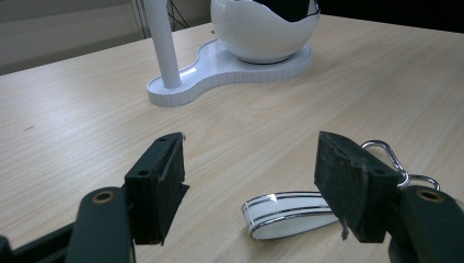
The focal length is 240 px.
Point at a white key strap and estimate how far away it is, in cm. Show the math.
Pixel: (290, 215)
Edge pixels: (285, 192), (293, 233)
Apparent size = sqrt((293 - 285)**2 + (233 - 192)**2) = 42 px
True size ~ 2.3 cm
Distance from the camera = focal length * true size / apparent size = 240 * 2.3 / 42 = 13.1 cm
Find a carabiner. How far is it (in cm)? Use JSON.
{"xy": [391, 157], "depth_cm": 17.4}
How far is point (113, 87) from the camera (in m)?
0.30
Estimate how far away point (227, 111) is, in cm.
24.3
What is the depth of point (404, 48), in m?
0.38
